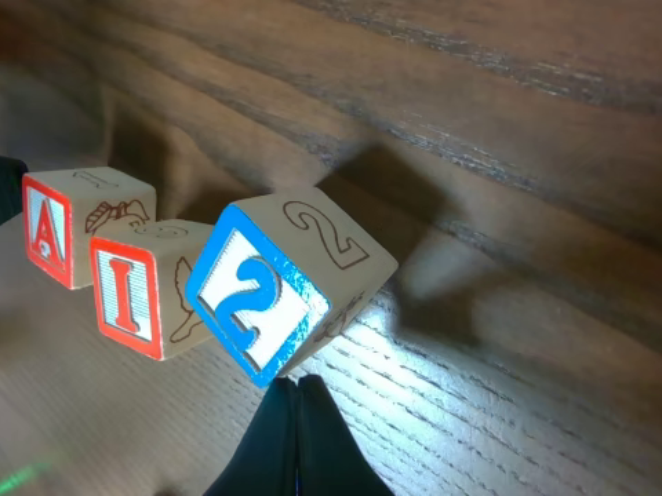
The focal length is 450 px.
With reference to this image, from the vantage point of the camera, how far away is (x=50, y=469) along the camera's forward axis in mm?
250

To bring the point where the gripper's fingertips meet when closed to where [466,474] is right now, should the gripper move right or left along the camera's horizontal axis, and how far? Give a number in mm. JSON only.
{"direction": "right", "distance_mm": 40}

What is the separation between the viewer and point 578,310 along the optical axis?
0.087m

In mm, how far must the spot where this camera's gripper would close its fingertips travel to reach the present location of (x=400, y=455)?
38

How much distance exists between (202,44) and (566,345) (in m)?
0.115

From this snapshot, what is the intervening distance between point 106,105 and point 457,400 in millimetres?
144

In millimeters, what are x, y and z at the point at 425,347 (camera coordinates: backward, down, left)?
(-106, 23, -21)

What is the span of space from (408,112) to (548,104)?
2.6cm

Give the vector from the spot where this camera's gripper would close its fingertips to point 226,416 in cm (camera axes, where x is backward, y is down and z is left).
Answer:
(-5.6, 2.3, 2.7)

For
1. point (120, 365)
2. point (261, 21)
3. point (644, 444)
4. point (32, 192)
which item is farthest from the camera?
point (120, 365)

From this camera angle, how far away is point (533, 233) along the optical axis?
89 mm

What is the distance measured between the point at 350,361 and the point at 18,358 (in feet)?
0.745

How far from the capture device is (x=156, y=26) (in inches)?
5.11

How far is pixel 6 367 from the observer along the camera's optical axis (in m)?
0.257

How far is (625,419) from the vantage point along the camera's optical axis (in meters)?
0.087

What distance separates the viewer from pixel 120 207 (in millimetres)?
134

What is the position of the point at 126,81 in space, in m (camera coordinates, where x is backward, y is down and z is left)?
(-0.142, -0.055, 0.068)

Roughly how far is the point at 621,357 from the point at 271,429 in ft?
0.211

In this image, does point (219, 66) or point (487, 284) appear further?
point (219, 66)

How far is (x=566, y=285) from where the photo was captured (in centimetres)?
8.8

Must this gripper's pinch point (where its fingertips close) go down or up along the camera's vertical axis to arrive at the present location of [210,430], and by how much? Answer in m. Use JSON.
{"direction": "down", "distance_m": 0.031}

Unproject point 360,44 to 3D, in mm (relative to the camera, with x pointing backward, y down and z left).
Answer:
(-98, -45, -6)

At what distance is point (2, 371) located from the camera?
261mm

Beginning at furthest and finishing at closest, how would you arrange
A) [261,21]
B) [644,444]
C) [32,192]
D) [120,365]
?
[120,365], [32,192], [261,21], [644,444]

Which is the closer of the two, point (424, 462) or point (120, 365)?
point (424, 462)

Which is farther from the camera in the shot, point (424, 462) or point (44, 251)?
point (44, 251)

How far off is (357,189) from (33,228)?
106 mm
